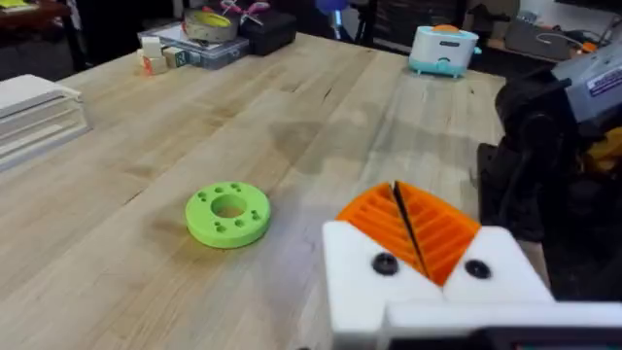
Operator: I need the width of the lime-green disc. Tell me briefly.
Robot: 84 millimeters
